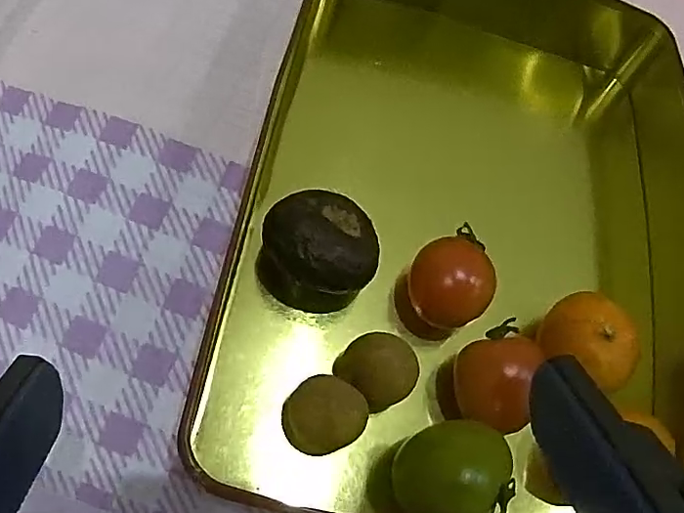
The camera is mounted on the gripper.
If the image were wrongly displayed as its mirror image, which way would one look from the dark wrinkled fruit at 321,249 to find the green tomato at 449,476, left or right?
=> left
If the gripper drifted off the dark wrinkled fruit at 321,249 and ended up over the green tomato at 449,476, which way did it drift, left or right?
=> right
